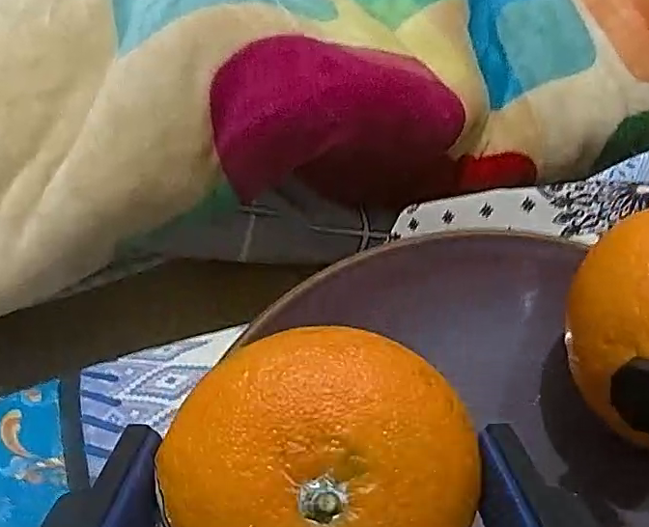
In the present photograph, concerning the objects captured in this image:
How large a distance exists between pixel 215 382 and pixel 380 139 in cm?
23.8

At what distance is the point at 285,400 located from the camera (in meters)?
0.096

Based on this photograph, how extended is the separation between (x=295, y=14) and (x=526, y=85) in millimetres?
181

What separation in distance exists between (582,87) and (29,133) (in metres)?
0.377

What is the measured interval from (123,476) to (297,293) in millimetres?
88

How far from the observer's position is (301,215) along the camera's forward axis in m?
0.395

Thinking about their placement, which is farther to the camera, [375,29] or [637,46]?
[637,46]

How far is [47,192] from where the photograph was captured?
11.52 inches

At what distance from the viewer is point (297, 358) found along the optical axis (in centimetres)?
10.3

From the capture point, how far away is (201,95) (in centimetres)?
29.3

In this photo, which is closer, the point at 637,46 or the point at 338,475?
the point at 338,475

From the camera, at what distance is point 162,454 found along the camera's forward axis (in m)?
0.101

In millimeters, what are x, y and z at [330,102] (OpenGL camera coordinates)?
(3, 82, -295)

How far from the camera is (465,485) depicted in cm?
9.8

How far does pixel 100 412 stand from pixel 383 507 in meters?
0.110

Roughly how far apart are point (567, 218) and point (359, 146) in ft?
0.380

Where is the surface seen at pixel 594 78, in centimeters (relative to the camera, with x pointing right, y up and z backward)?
(20.4, 14.1, -40.1)

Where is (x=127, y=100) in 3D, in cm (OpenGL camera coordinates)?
(-10.3, 8.6, -29.2)

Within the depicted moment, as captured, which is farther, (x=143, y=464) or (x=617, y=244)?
(x=617, y=244)

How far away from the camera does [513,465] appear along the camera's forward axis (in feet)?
0.313

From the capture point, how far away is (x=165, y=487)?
9.8 cm

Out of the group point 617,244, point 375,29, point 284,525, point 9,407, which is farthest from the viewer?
point 375,29

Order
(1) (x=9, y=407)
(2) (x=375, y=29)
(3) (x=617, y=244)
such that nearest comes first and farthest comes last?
(3) (x=617, y=244) < (1) (x=9, y=407) < (2) (x=375, y=29)
